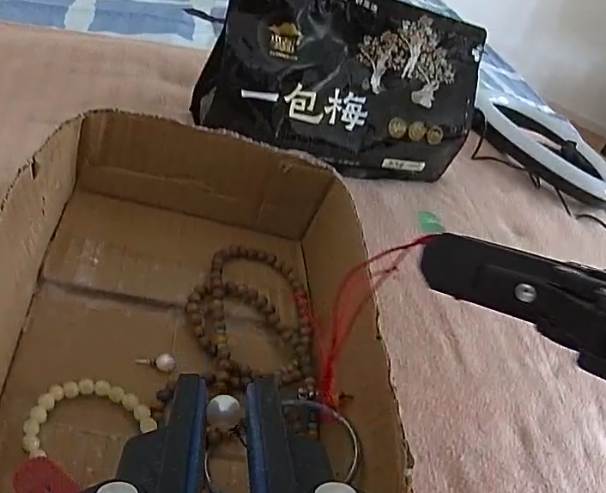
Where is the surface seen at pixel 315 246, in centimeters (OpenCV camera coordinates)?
(0.8, 0.0, 32.8)

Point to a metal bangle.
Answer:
(348,447)

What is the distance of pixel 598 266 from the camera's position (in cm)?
51.7

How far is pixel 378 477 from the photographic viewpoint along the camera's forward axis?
0.20 metres

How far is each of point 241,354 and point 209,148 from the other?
12.3 centimetres

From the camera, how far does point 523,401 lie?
1.086 ft

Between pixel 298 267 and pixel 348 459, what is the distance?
0.14 meters

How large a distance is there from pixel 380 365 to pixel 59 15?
1.778ft

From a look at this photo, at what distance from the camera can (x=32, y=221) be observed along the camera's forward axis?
0.24 metres

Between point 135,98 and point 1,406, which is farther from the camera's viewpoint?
point 135,98

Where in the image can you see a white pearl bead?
[224,410]

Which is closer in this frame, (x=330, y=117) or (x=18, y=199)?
(x=18, y=199)

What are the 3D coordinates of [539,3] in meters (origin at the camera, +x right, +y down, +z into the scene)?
(0.916, -0.895, 1.699)

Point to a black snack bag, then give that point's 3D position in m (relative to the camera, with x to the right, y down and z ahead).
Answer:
[348, 87], at (0.039, -0.126, 0.410)

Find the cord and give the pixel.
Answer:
(342,324)

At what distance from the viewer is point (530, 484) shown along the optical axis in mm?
282

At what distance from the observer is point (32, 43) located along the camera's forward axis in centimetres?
42.6

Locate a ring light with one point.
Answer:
[554,147]

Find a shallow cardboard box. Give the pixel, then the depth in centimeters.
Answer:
[14, 267], 22.1 centimeters

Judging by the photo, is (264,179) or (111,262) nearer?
(111,262)

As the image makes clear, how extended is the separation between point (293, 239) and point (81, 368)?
16.7 centimetres

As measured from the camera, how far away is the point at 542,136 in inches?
28.88

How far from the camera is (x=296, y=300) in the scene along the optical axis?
1.025ft
